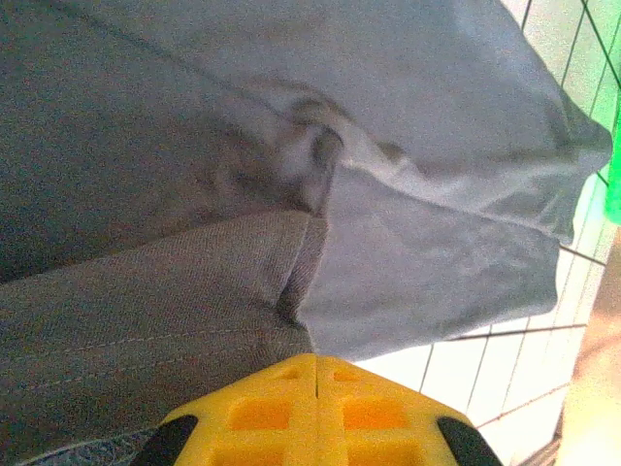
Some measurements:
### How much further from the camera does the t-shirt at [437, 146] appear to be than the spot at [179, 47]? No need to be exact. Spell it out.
Ten centimetres

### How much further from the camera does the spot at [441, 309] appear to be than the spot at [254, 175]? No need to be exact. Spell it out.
Thirteen centimetres

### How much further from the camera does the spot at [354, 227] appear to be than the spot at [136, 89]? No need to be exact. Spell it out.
Eight centimetres

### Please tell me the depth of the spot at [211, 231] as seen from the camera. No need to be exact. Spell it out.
Twelve centimetres

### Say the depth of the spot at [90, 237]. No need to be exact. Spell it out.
Eleven centimetres

